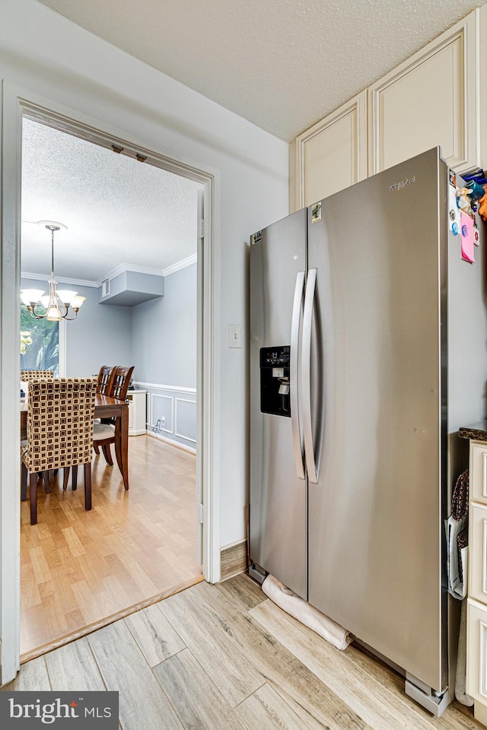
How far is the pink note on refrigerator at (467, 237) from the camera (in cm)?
122.2
